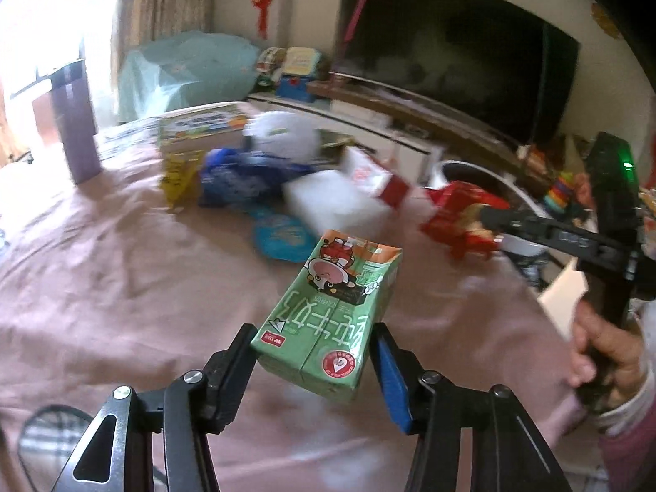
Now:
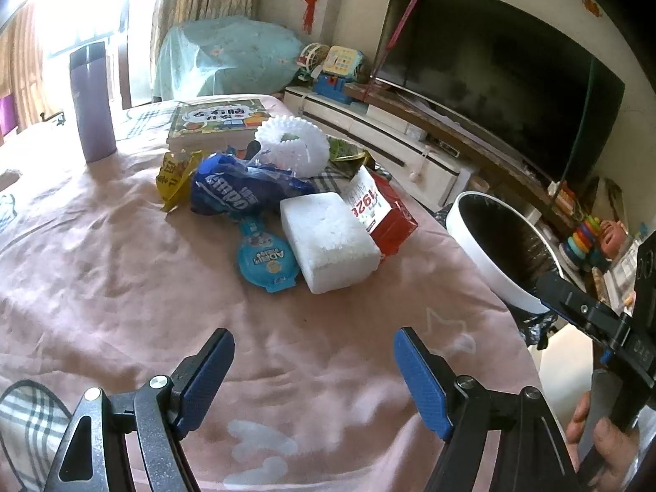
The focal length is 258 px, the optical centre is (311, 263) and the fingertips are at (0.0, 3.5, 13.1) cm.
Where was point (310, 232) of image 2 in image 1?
[323, 203]
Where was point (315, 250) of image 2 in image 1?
[334, 217]
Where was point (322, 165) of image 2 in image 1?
[311, 153]
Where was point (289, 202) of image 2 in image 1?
[294, 183]
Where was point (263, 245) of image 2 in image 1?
[278, 225]
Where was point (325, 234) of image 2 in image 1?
[337, 203]
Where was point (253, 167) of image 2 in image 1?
[256, 157]
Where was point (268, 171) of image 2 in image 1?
[269, 158]
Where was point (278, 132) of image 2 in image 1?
[266, 127]
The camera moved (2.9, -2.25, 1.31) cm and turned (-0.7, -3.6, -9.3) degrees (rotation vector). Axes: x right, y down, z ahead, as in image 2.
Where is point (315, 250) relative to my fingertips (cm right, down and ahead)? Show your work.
Match in image 1: (334, 217)
Lens distortion: small
Corrected for the turn = (334, 217) rotated by (0.7, 3.6, 9.3) degrees = (358, 219)
Parallax in x = 358 - 315 = 43 px
Pixels from centre = 358 - 311 = 47 px
Depth = (focal length * move right - pixels from centre * move ahead) / parallax = (258 * 2.9 - 47 * 1.31) / 43 = (748.2 - 61.57) / 43 = 686.63 / 43 = 16.0 cm
Right of the camera = (x - centre x) * depth / focal length = (315 - 311) * 16.0 / 258 = 0.2 cm
Down from the camera = (y - centre y) * depth / focal length = (250 - 263) * 16.0 / 258 = -0.8 cm
From the fingertips = (right, down, depth) - fingertips = (0.2, -0.8, 16.0) - (0.0, 3.5, 13.1) = (0.2, -4.3, 2.9) cm
Would the fingertips close on that exact spot? no
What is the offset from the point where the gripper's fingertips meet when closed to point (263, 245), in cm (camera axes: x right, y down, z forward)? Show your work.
Match in image 1: (278, 225)
Lens distortion: small
Corrected for the turn = (278, 225) rotated by (0.7, 3.6, 9.3) degrees = (301, 218)
Parallax in x = 301 - 263 = 38 px
Pixels from centre = 301 - 311 = -10 px
Depth = (focal length * move right - pixels from centre * move ahead) / parallax = (258 * 2.9 - (-10) * 1.31) / 38 = (748.2 - (-13.1)) / 38 = 761.3 / 38 = 20.0 cm
Right of the camera = (x - centre x) * depth / focal length = (263 - 311) * 20.0 / 258 = -3.7 cm
Down from the camera = (y - centre y) * depth / focal length = (245 - 263) * 20.0 / 258 = -1.4 cm
From the fingertips = (right, down, depth) - fingertips = (-3.7, -1.4, 20.0) - (0.0, 3.5, 13.1) = (-3.7, -4.9, 6.9) cm
Would the fingertips close on that exact spot? no
